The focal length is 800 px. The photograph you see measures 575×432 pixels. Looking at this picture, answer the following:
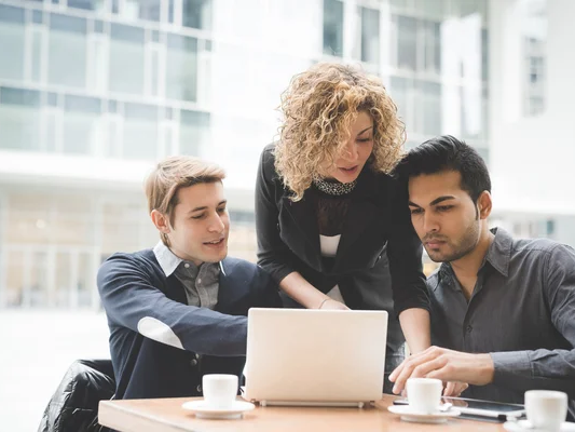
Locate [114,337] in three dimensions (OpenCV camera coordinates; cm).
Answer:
(-45, 31, 206)

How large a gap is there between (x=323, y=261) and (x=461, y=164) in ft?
1.63

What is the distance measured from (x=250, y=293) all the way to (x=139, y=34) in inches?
188

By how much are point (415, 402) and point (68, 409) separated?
88cm

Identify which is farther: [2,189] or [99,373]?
[2,189]

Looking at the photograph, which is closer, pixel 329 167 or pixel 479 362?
pixel 479 362

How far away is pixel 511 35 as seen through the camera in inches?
361

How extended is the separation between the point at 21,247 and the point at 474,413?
508 centimetres

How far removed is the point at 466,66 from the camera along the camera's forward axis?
8860 mm

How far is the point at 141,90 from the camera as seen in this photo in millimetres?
6471

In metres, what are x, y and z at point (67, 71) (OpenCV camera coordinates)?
(-1.69, -1.11, 6.12)

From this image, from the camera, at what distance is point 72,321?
6.21 metres

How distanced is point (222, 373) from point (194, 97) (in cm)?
502

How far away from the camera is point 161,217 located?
2227 millimetres

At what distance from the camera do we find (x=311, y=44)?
7.41m

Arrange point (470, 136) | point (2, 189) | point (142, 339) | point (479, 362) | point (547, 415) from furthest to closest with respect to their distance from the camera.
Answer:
point (470, 136) → point (2, 189) → point (142, 339) → point (479, 362) → point (547, 415)

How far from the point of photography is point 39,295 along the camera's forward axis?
6073 millimetres

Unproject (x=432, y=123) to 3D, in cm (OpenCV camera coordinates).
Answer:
(151, -97, 840)

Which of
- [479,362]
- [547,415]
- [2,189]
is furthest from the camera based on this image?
[2,189]

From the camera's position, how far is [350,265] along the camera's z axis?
2.27 m

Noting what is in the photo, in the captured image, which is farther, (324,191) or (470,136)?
(470,136)

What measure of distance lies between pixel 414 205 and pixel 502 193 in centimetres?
778

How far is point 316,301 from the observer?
6.86 ft
